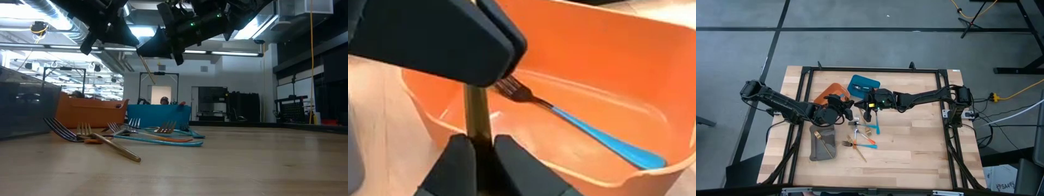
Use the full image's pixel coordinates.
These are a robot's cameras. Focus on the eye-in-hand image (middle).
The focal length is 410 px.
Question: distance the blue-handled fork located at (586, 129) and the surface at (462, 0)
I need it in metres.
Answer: 0.265

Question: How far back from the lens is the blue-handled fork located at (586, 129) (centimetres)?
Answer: 34.9

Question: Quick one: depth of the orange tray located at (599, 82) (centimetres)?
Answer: 37.7

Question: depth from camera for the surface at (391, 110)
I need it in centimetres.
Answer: 37.1

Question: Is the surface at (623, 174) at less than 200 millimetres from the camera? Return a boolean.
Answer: false

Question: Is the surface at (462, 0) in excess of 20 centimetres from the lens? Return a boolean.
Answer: false

